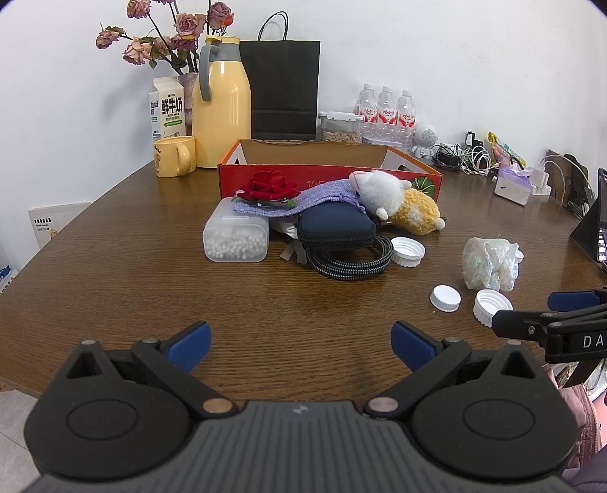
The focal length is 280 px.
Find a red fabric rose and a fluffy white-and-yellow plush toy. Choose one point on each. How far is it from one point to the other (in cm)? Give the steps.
Red fabric rose: at (266, 185), depth ≈ 27.6 cm
Fluffy white-and-yellow plush toy: at (389, 197), depth ≈ 27.8 cm
Offset in the image plane ≈ 12.5 cm
Depth offset = 27.8 - 27.6 = 0.2 cm
Straight-line distance = sqrt(offset in the image plane^2 + depth offset^2) = sqrt(12.5^2 + 0.2^2) = 12.5 cm
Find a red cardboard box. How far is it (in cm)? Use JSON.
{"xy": [251, 156], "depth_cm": 55.8}
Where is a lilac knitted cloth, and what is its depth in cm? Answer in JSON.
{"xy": [338, 190], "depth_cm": 30.1}
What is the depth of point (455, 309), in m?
0.23
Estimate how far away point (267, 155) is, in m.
0.56
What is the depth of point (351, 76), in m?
0.72
